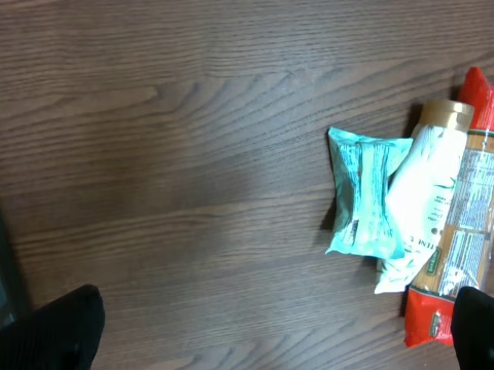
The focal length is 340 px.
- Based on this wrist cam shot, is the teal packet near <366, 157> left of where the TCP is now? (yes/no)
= No.
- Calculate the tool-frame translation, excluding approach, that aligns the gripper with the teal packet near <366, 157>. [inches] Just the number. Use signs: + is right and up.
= 4, -2
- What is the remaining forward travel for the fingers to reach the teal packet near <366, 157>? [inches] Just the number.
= 9
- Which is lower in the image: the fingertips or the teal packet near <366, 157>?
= The fingertips.
